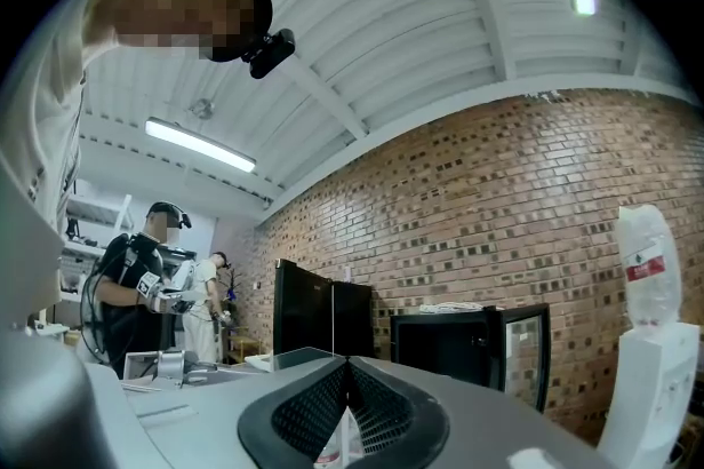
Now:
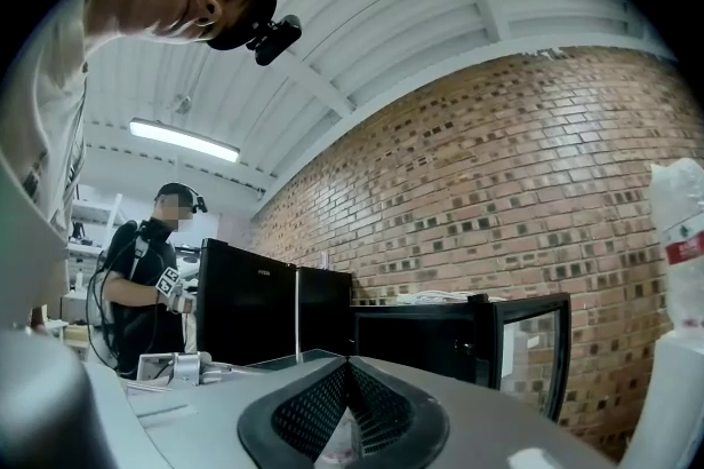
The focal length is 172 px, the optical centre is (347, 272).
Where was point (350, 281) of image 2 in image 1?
[369, 293]
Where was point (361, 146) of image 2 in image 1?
[378, 171]
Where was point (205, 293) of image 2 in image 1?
[283, 308]
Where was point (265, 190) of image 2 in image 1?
[273, 200]
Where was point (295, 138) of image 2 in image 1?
[307, 154]
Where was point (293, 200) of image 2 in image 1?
[305, 214]
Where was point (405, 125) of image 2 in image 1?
[419, 156]
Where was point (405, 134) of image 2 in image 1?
[419, 165]
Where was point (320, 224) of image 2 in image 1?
[337, 240]
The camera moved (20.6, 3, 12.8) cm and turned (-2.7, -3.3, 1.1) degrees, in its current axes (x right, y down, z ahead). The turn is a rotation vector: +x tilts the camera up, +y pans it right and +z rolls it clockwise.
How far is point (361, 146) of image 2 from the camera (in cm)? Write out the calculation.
Match in image 1: (378, 171)
Lens distortion: too large to triangulate
Estimated depth ~ 111.3 cm
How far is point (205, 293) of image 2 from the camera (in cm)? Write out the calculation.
Match in image 1: (283, 308)
Lens distortion: too large to triangulate
Estimated depth ~ 36.6 cm
